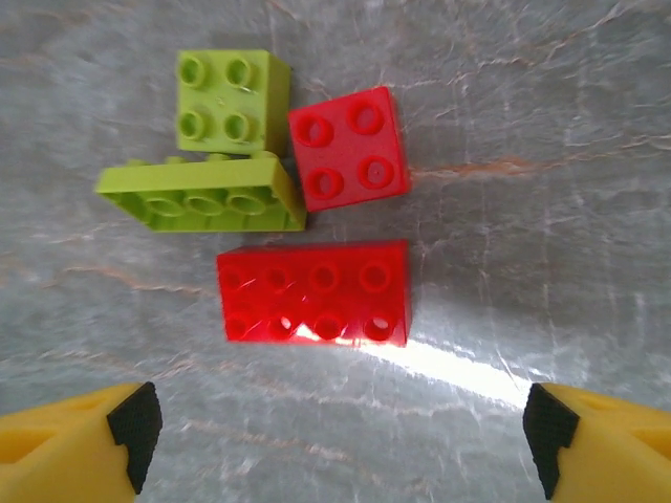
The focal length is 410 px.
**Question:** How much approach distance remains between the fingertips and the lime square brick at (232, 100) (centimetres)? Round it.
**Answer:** approximately 7 cm

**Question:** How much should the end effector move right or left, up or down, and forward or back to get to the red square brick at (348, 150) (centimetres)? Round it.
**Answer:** 0 cm to the right, then 5 cm up, then 5 cm forward

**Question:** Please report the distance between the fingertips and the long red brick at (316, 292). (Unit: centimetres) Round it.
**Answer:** approximately 4 cm

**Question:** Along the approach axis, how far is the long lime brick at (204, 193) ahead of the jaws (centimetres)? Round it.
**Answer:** approximately 6 cm

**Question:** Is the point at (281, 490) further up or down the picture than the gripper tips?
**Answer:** down

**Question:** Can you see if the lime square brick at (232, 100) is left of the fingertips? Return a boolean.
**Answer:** true

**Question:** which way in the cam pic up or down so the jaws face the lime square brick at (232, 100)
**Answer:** up

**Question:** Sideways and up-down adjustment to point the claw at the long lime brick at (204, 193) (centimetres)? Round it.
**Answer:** 4 cm to the left, then 3 cm up

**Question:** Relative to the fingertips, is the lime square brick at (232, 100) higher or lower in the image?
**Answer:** higher

